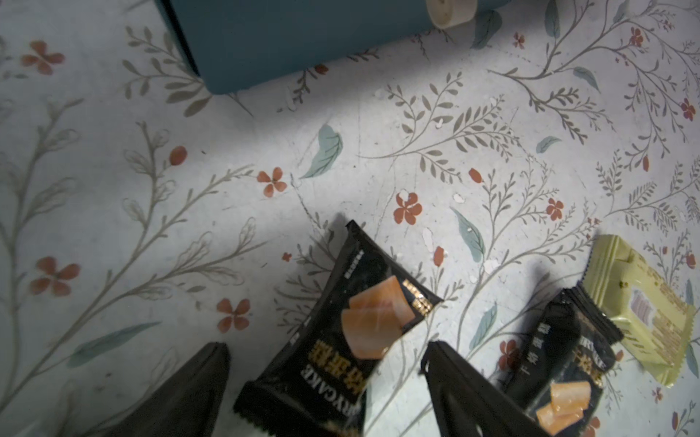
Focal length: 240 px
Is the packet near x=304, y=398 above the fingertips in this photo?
No
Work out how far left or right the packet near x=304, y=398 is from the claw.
Left: 10 mm
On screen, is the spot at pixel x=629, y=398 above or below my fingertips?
Below
